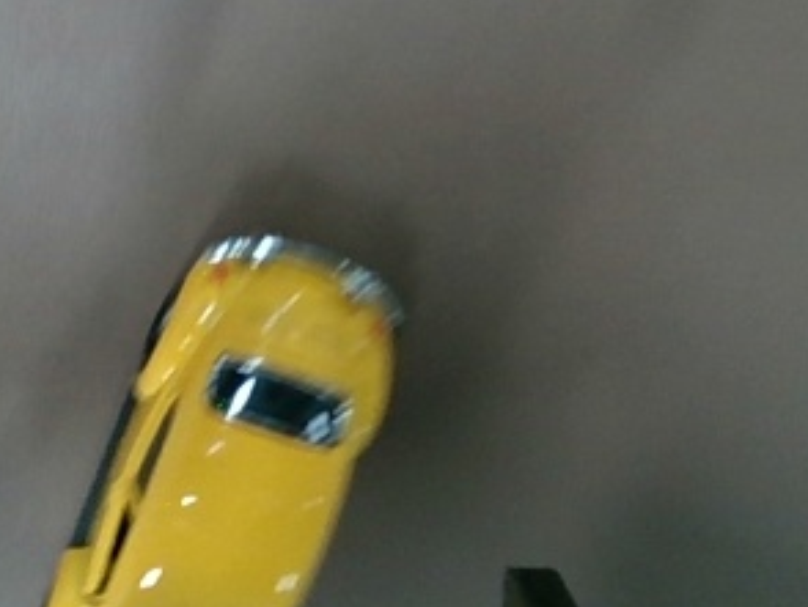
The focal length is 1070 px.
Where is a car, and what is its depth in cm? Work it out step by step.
Location: (259, 394)
Endpoints: (109, 449), (331, 538)
Apparent size = √((331 − 109)² + (538 − 449)²) = 239 px
True size ≈ 4.3 cm
Distance from the camera = focal length × true size ÷ apparent size = 1070 × 4.3 ÷ 239 = 19.3 cm
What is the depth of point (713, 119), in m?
0.218
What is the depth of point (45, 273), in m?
0.214
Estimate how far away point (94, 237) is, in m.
0.213
